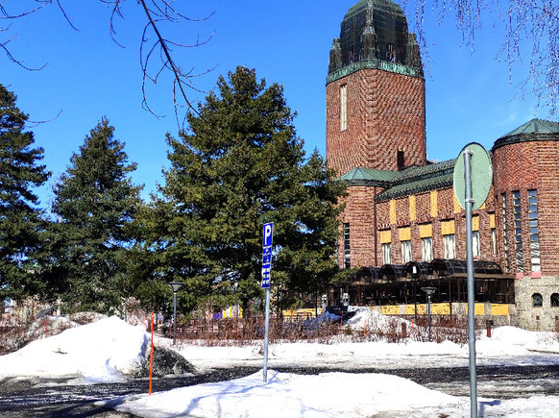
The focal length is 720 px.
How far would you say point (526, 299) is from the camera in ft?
165

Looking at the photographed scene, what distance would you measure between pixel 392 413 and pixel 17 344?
59.5 ft

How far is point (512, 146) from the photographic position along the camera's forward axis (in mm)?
52097

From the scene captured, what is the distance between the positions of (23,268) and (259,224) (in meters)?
20.1

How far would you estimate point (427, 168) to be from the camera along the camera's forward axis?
66.9m

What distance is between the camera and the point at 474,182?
6.88 meters

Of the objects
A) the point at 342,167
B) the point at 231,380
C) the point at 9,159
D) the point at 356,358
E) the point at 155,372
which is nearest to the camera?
the point at 231,380

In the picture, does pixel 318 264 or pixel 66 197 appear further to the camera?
pixel 66 197

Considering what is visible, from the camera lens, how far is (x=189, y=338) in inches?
1134

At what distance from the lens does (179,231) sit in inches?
1305

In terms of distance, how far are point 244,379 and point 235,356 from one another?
10.9 m

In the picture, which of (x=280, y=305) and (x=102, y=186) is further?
(x=102, y=186)

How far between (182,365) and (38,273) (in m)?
30.4

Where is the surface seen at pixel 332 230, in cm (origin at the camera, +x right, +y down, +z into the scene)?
(252, 97, 3395)

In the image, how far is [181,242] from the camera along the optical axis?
32.8m

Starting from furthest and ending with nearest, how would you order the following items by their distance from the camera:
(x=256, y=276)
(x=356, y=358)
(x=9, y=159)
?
(x=9, y=159) → (x=256, y=276) → (x=356, y=358)

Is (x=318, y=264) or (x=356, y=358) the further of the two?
(x=318, y=264)

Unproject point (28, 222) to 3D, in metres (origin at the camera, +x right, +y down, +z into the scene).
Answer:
(-15.04, 0.77, 44.24)

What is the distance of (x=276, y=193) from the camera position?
108 feet

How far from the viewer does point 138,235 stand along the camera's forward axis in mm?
37370

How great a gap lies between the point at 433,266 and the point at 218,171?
24.4m

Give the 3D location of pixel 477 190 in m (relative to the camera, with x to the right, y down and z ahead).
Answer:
(1.89, -0.18, 6.81)

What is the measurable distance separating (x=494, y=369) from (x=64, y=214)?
3825cm
